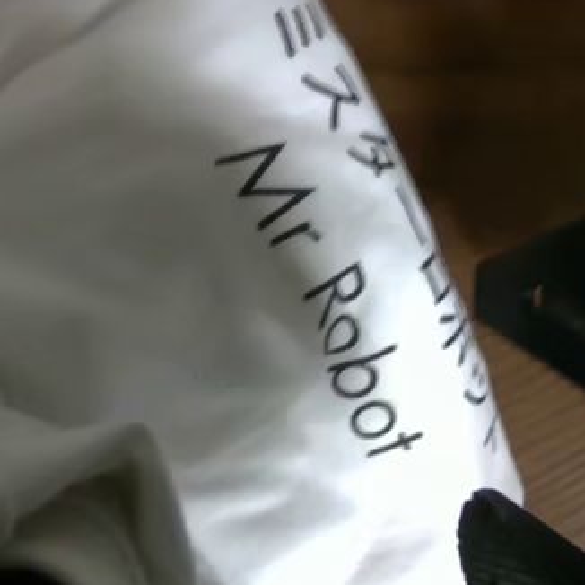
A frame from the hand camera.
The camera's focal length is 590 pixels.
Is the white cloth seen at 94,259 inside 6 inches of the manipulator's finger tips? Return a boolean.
True

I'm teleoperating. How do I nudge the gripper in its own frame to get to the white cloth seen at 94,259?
Left: 1.7 inches, up: 1.0 inches, forward: 2.0 inches

